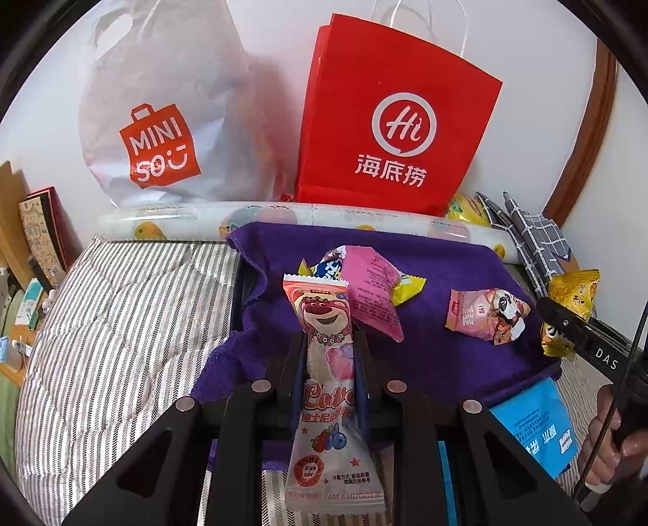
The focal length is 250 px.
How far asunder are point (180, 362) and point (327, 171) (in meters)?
0.261

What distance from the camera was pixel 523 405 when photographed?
116mm

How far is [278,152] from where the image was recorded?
1.060ft

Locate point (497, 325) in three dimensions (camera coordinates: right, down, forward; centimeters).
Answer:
(16.8, 5.1, 20.5)

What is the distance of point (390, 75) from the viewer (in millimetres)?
204

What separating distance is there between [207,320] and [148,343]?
5.9 centimetres

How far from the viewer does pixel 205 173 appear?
0.741 ft

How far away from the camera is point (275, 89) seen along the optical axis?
280 millimetres

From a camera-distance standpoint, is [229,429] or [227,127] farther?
[227,127]

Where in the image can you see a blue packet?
(535,425)

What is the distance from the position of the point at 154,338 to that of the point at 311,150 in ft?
0.845

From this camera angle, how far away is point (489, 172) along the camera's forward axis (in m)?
0.420

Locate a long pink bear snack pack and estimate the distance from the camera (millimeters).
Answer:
(328,364), 100 millimeters

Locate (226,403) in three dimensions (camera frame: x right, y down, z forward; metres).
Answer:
(-0.034, 0.043, 0.070)

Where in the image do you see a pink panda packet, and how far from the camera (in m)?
(488, 316), 0.205 m

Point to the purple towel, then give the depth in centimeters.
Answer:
(425, 364), 19.7 centimeters

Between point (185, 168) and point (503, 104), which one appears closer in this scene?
point (185, 168)

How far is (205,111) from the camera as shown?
7.02 inches

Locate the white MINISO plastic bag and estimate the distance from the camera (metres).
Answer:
[162,121], 0.171 metres

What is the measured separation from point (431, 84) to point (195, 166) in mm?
281

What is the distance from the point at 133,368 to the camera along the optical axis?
14.1 centimetres

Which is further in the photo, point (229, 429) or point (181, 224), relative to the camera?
point (181, 224)
